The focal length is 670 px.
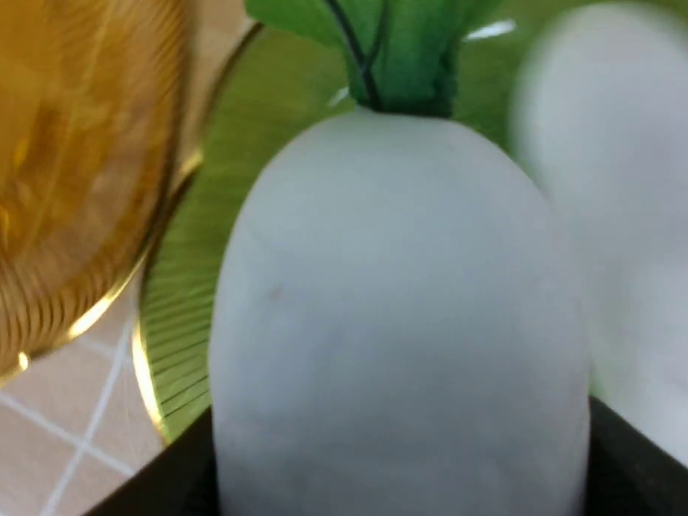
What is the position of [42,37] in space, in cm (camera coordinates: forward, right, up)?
(24.9, -10.7, 7.8)

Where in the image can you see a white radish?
(397,326)

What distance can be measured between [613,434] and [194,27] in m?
0.19

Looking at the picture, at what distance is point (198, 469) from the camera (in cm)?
9.2

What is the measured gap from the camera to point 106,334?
0.833 ft

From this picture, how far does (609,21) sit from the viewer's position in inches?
6.76

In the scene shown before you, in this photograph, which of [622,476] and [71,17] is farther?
[71,17]

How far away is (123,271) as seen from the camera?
0.23 meters

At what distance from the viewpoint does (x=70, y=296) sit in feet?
0.79

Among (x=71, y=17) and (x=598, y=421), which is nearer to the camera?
(x=598, y=421)

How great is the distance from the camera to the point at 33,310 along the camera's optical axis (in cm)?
24.9

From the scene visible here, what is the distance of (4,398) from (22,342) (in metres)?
0.04

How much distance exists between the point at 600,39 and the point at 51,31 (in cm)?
18.7

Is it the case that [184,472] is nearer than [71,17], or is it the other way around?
[184,472]

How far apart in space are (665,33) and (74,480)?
0.25m

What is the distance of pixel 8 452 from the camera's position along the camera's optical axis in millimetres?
267

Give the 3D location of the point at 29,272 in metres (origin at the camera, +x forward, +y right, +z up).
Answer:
(0.254, -0.114, -0.006)

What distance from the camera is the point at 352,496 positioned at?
0.276 feet
